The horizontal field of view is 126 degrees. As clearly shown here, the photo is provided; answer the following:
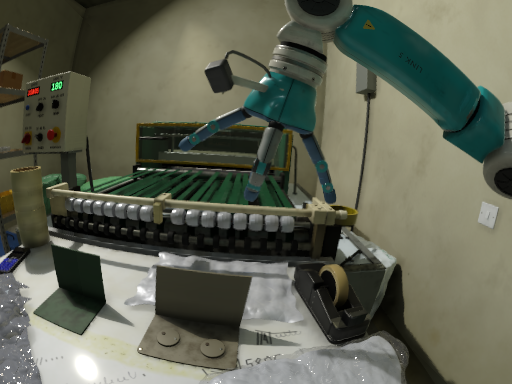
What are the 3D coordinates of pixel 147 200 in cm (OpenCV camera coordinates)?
(-21.8, 1.7, 43.4)

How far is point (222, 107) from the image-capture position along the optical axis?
272.3cm

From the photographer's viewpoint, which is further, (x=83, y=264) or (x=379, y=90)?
(x=379, y=90)

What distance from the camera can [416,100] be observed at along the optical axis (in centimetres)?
19.8

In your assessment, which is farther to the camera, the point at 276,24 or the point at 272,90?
the point at 276,24

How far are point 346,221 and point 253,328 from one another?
31.6 centimetres

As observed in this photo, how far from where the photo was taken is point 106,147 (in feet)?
9.061

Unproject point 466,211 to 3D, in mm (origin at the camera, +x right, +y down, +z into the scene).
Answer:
(895, 83, 706)

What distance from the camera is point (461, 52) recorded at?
63.7 centimetres

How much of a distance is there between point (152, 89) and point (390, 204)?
2.922m

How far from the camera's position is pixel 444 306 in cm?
73.1

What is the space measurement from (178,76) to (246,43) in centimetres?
95.9

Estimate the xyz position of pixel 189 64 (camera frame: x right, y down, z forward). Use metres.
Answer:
(-0.843, -1.617, 2.577)

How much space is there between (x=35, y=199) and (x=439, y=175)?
1.518 meters

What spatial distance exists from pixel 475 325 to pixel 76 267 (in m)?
1.256

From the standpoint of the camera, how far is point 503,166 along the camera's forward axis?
0.147 metres

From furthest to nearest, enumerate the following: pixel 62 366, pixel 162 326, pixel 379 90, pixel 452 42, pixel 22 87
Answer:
1. pixel 22 87
2. pixel 379 90
3. pixel 452 42
4. pixel 162 326
5. pixel 62 366

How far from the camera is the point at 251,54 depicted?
101.56 inches

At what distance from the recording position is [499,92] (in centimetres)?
48.3

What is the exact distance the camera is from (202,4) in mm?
2376

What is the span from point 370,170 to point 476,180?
97.2 cm

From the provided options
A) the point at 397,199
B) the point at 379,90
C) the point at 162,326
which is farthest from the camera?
the point at 379,90

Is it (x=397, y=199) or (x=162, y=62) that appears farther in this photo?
(x=162, y=62)
